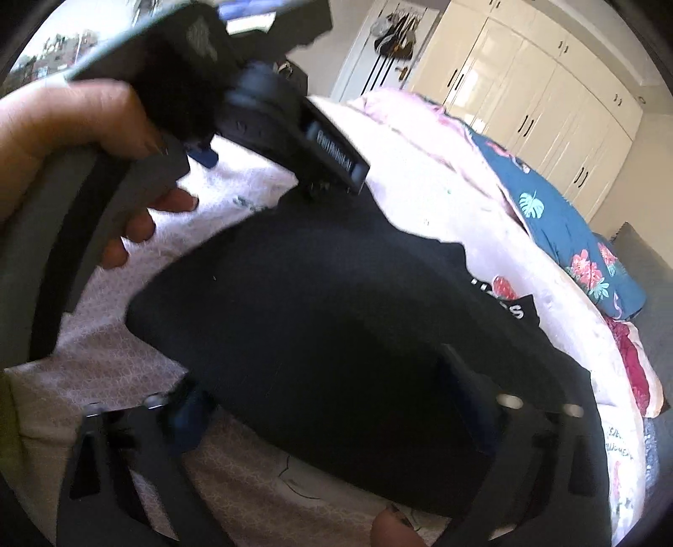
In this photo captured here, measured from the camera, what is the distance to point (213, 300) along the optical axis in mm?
104

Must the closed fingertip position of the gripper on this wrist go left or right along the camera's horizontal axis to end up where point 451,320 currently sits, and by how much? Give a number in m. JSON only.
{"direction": "right", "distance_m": 0.079}

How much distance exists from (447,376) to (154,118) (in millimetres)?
152

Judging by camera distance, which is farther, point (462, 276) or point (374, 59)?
point (374, 59)

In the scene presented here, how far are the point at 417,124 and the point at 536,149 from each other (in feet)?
6.07

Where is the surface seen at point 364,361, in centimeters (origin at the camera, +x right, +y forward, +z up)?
(1.4, 11.9, -4.1)

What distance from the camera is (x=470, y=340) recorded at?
0.518ft

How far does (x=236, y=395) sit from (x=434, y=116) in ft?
4.10

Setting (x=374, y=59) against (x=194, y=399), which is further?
(x=374, y=59)

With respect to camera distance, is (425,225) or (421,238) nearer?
(421,238)

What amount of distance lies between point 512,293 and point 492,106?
2476 mm

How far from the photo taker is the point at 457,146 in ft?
2.96

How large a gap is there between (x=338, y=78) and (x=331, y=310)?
358.7 cm

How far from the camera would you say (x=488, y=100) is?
167.9cm

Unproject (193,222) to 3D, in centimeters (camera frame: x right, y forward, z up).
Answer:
(-10.1, 16.2, 3.9)

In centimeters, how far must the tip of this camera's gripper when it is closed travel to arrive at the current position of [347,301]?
2.5

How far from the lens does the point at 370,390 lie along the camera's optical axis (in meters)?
0.11

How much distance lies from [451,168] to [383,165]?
702mm

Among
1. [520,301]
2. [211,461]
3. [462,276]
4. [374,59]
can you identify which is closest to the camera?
[211,461]

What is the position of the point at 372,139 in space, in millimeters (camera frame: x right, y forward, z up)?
(84, 508, 303)

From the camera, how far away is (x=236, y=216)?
0.18 m

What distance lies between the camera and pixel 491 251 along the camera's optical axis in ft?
1.19

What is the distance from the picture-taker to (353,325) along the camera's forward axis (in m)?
0.13

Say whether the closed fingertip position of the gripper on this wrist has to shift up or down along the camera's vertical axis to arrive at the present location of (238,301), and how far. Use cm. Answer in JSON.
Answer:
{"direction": "up", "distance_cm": 2.5}

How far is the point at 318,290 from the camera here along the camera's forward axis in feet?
0.43

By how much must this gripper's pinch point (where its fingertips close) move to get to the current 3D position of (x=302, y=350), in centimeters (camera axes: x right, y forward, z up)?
(-1.5, -1.9, 0.4)

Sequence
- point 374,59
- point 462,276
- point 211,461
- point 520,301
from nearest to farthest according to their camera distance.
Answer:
point 211,461 < point 462,276 < point 520,301 < point 374,59
